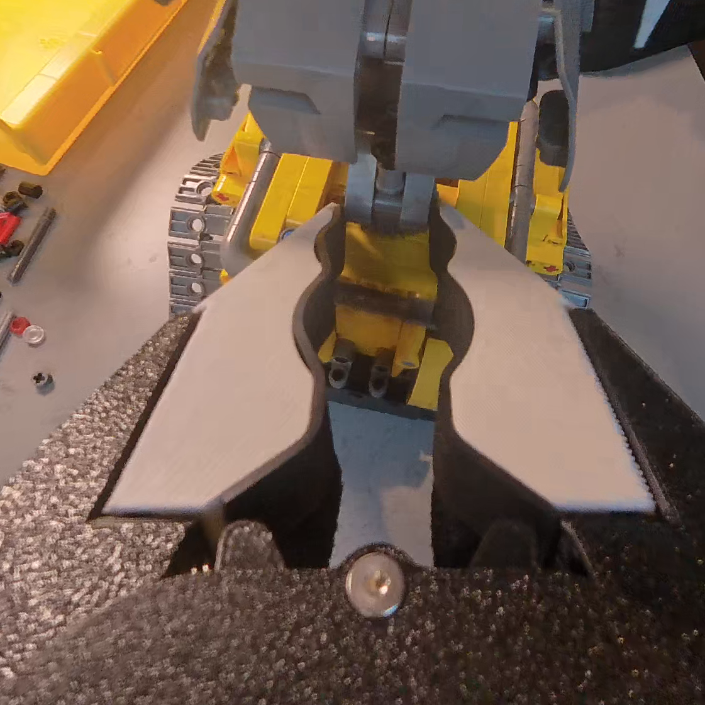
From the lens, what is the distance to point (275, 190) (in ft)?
0.485

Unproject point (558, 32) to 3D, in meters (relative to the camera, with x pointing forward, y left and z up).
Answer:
(0.086, -0.040, 0.062)

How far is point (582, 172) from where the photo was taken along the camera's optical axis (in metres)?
0.289

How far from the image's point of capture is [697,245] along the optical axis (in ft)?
0.897

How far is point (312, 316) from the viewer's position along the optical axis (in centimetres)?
10.1

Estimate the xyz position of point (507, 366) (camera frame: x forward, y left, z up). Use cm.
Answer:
(8.4, -2.6, -0.2)

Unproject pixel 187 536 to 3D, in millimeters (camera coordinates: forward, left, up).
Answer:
(67, 19, -21)

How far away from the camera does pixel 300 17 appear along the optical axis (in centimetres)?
8.6

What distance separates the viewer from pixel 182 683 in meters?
0.052

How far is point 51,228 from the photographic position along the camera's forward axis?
0.274 m

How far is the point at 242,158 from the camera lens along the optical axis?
0.162m

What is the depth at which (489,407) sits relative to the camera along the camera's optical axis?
0.078 meters
